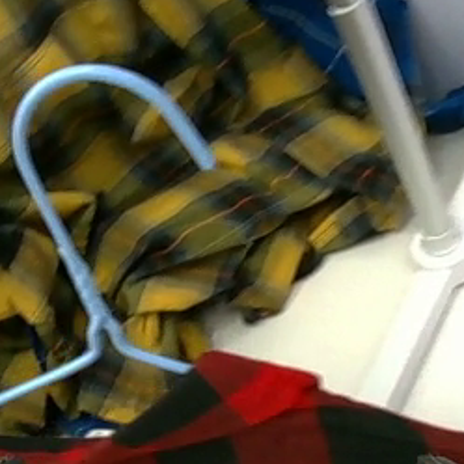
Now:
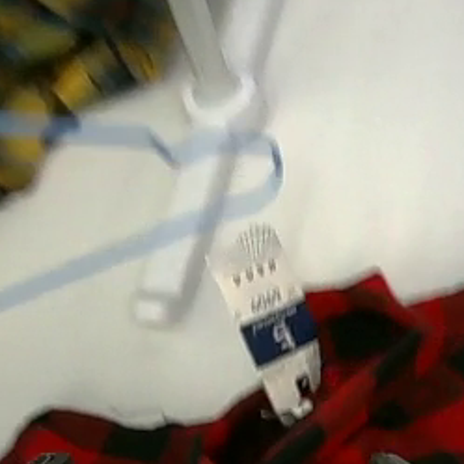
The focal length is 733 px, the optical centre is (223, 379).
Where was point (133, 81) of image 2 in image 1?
[373, 230]
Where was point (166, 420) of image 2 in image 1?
out of view
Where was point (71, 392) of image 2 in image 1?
out of view
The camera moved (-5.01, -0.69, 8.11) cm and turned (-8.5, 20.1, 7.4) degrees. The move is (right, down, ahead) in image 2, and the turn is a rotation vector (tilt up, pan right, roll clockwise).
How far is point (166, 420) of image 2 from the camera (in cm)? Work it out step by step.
In image 1: out of view, so can't triangulate
Depth ~ 46.3 cm
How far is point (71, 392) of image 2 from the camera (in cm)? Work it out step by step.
In image 1: out of view, so can't triangulate
Depth ~ 48.3 cm
